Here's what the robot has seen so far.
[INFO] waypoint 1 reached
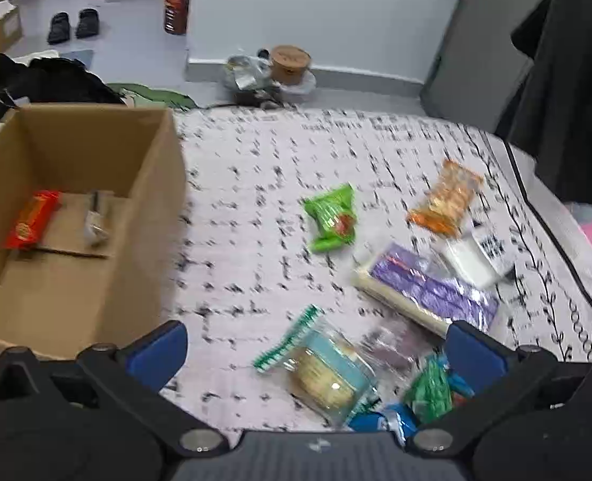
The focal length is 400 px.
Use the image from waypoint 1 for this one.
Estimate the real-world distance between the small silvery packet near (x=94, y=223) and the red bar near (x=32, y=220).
about 61 mm
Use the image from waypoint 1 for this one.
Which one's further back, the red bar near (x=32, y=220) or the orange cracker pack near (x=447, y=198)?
the orange cracker pack
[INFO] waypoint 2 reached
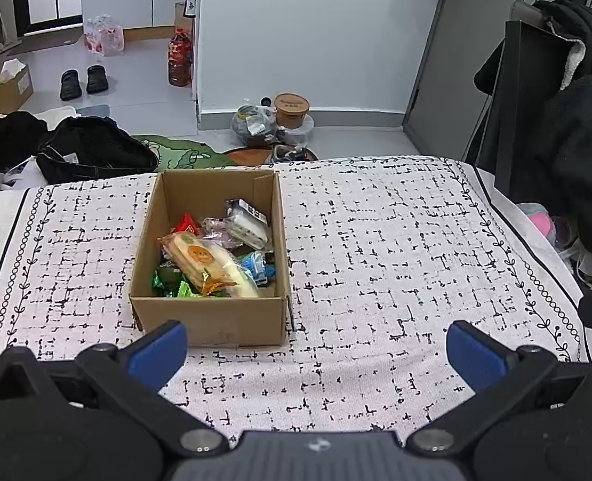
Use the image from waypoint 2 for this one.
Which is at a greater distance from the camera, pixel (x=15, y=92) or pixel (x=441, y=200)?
pixel (x=15, y=92)
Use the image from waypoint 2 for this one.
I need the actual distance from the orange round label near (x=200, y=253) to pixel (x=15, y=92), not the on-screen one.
about 1767 mm
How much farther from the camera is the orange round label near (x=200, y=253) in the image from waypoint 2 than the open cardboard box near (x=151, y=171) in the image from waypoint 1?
186 mm
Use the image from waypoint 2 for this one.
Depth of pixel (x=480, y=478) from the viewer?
about 47 mm
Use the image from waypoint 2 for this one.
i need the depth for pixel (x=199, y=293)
about 404 mm
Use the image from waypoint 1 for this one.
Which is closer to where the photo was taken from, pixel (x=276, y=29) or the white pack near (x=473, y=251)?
the white pack near (x=473, y=251)
